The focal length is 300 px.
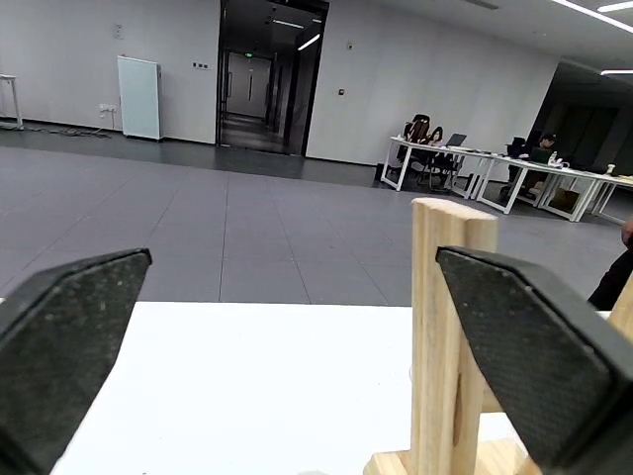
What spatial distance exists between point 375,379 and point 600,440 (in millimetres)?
333

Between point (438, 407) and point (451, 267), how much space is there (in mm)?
107

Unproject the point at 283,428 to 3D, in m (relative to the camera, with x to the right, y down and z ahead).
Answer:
(-0.028, 0.166, 0.278)

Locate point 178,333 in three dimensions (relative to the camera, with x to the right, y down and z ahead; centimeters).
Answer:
(-16.6, 10.2, 36.7)

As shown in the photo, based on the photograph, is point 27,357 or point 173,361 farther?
point 173,361

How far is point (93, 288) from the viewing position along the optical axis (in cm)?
7.0

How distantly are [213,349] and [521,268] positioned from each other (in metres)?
0.350

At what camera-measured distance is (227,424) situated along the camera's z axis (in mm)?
275

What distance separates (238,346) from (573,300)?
35.6cm

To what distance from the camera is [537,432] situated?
57 mm

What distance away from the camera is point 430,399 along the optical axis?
0.159 meters

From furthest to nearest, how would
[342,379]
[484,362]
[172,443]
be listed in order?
[342,379] > [172,443] > [484,362]

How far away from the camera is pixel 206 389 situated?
0.304 meters

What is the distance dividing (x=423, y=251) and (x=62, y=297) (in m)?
0.136

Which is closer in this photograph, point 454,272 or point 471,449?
point 454,272

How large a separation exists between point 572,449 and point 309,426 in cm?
27.6

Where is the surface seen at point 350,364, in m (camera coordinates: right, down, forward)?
(0.045, 0.140, 0.367)

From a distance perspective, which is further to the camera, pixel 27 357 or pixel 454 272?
pixel 454 272

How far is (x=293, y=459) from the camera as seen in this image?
25.5 centimetres

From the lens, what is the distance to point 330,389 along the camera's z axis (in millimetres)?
329

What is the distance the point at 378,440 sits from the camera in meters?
0.283

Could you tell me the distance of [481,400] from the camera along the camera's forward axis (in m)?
0.155

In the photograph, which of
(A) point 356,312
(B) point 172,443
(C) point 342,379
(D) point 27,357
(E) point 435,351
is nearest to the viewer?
(D) point 27,357
